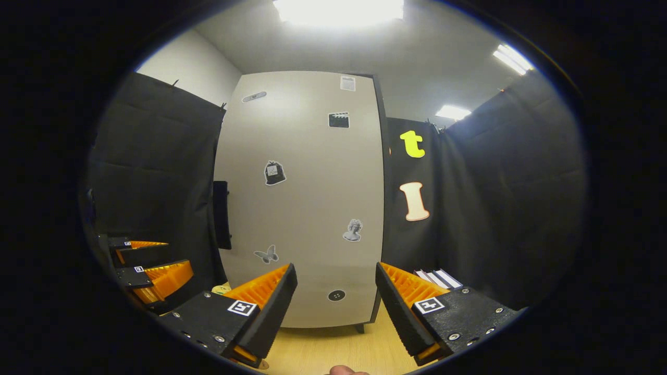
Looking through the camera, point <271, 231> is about 13 in away.
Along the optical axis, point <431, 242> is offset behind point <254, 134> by 24 in.
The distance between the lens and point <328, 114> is 14 in.
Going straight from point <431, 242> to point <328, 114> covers 43 in.
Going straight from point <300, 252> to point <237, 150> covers 12 in.
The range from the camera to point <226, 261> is 12 in.
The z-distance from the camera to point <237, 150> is 13 in.
